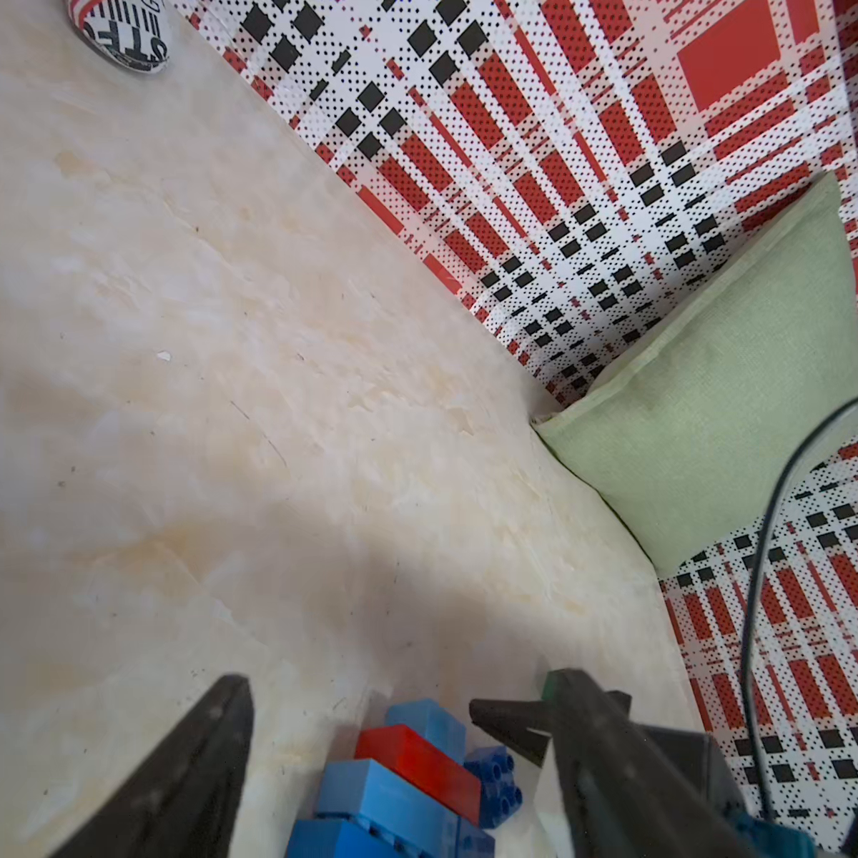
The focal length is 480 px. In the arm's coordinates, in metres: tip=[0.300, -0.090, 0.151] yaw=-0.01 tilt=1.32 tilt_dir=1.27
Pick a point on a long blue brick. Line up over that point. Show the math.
Long blue brick: pixel (333, 832)
Spot straight below the gripper: (101, 775)
Gap right in the picture: about 0.087 m
Gap up in the picture: about -0.013 m
Picture right, in the arm's axes = (cos(yaw), sin(yaw)) = (cos(-0.01), sin(-0.01)) = (1.000, -0.010)
Picture up, in the arm's axes = (-sin(yaw), cos(yaw)) = (0.010, 1.000)
Move = gap right * picture right + gap up * picture up = 0.087 * (1.000, -0.010) + (-0.013) * (0.010, 1.000) = (0.087, -0.014) m
New position = tip + move = (0.300, -0.090) + (0.087, -0.014) = (0.387, -0.104) m
Distance to move = sqrt(0.087^2 + (-0.014)^2) = 0.088 m
Already lined up (within 0.02 m)? 0.088 >= 0.02, so no
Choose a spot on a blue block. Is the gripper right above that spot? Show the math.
Blue block: pixel (424, 716)
Spot straight below the gripper: (101, 775)
Gap right in the picture: about 0.139 m
Gap up in the picture: about 0.033 m
Picture right, in the arm's axes = (cos(yaw), sin(yaw)) = (cos(-0.01), sin(-0.01)) = (1.000, -0.010)
Picture up, in the arm's axes = (-sin(yaw), cos(yaw)) = (0.010, 1.000)
Move = gap right * picture right + gap up * picture up = 0.139 * (1.000, -0.010) + 0.033 * (0.010, 1.000) = (0.139, 0.032) m
New position = tip + move = (0.300, -0.090) + (0.139, 0.032) = (0.439, -0.058) m
Distance to move = sqrt(0.139^2 + 0.032^2) = 0.143 m
Lined up (within 0.02 m)? 0.143 >= 0.02, so no
